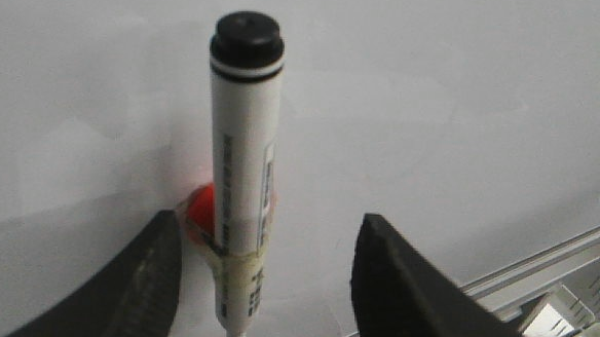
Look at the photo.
Would the NumPy slice img[:, img.shape[1] // 2:] include the part of the whiteboard near (455, 32)?
Yes.
If you were aiming the camera, would you swing it right or left to put the whiteboard near (455, 32) dead centre?
Right.
